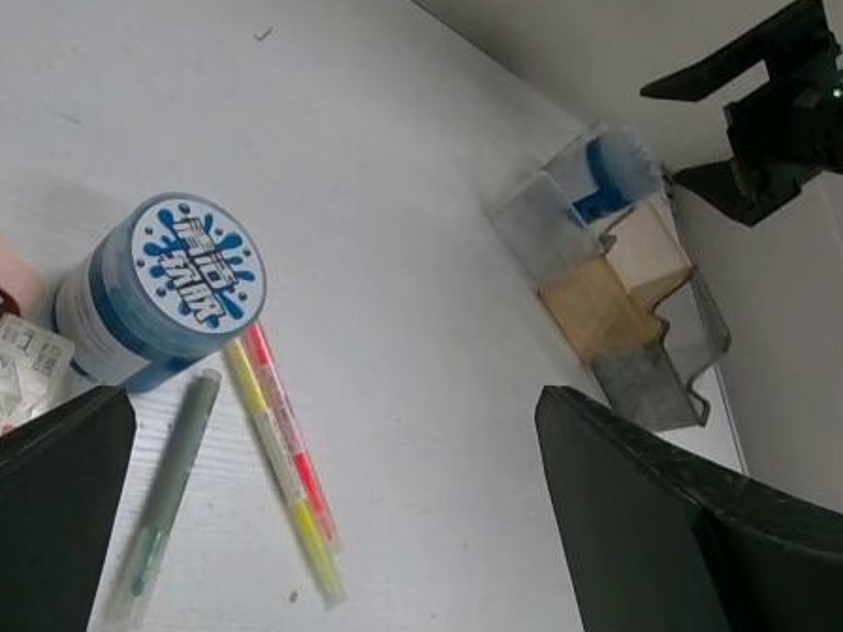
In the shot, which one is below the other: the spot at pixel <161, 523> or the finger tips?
The spot at pixel <161, 523>.
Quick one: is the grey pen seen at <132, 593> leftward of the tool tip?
Yes.
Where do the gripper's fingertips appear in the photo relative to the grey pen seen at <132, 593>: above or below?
Above.
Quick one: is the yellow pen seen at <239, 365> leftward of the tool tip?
Yes.
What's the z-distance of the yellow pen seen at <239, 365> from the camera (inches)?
14.4
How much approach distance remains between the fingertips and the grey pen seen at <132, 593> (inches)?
0.7
